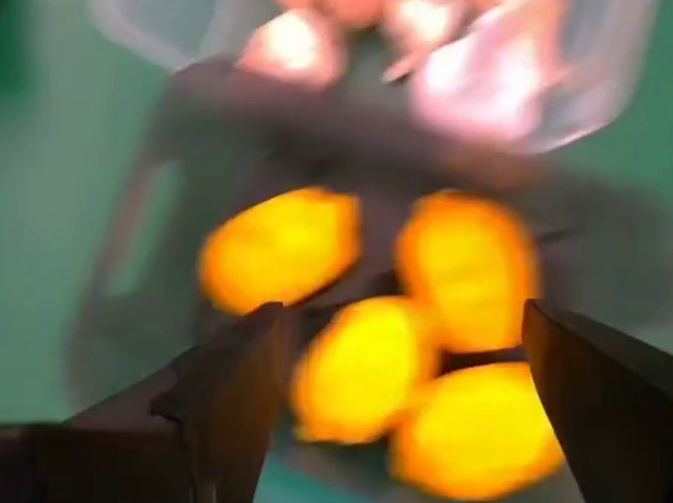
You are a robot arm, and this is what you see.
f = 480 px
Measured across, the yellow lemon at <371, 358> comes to 4.7 centimeters.
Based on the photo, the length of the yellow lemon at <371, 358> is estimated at 7.6 centimeters.
